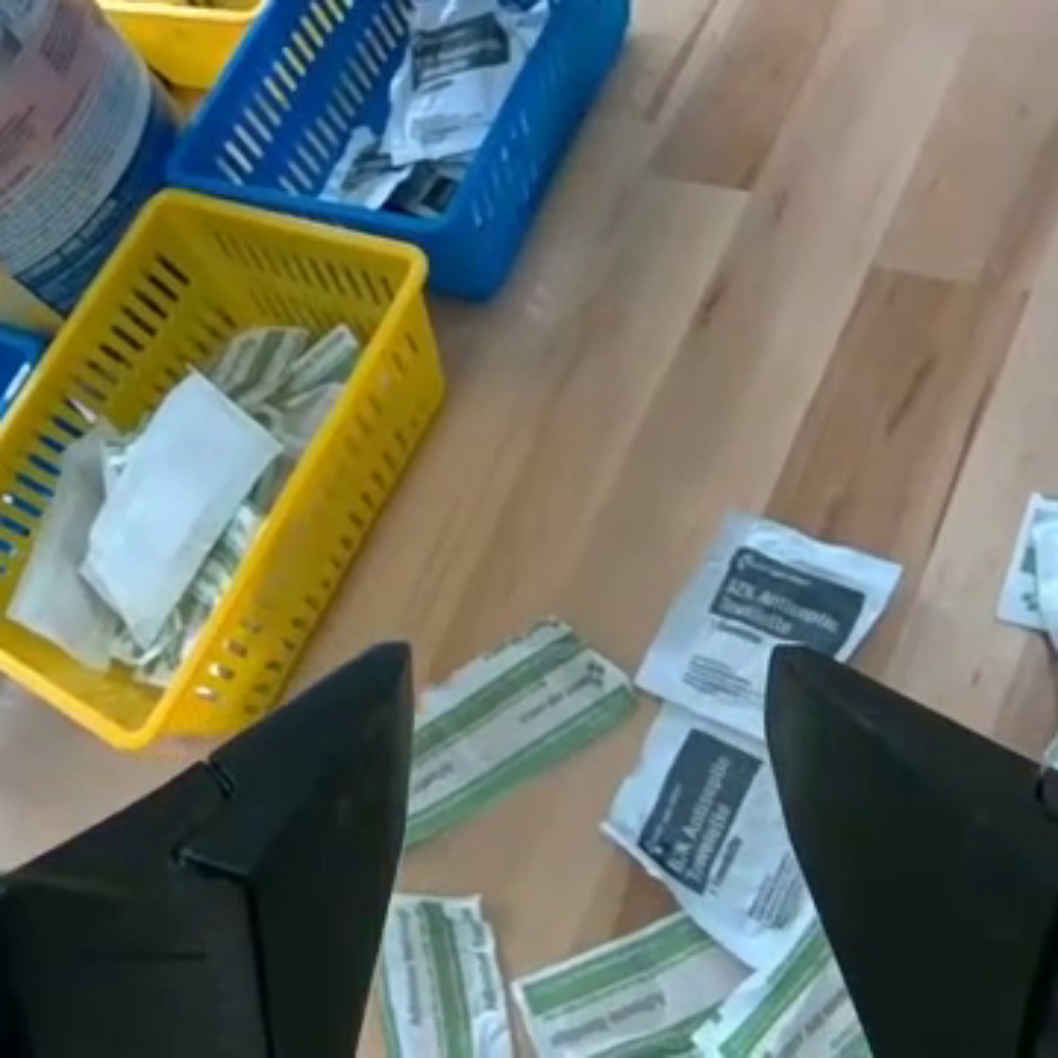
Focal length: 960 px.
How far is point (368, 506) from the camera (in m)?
0.290
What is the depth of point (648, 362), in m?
0.291
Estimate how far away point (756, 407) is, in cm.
27.4
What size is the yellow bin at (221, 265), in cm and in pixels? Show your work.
Real size ≈ 15.1 cm
Edge pixels: (49, 701), (346, 232)
Size in pixels = √((346 − 49)² + (701 − 232)²) = 555 px
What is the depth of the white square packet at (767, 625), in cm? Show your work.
Real size ≈ 5.3 cm
Edge pixels: (721, 720), (810, 541)
Size in pixels = √((810 − 721)² + (720 − 541)²) = 200 px
Distance from the camera = focal length × real size ÷ size in pixels = 960 × 5.3 ÷ 200 = 25.4 cm
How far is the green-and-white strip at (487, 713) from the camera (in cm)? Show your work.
Real size ≈ 3.4 cm
Edge pixels: (462, 672), (526, 777)
Size in pixels = √((526 − 462)² + (777 − 672)²) = 123 px
Distance from the camera = focal length × real size ÷ size in pixels = 960 × 3.4 ÷ 123 = 26.5 cm
